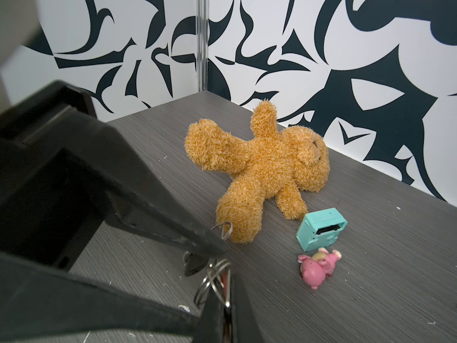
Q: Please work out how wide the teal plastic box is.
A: That'd be about 80 millimeters.
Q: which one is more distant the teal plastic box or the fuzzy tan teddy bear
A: The fuzzy tan teddy bear, it's more distant.
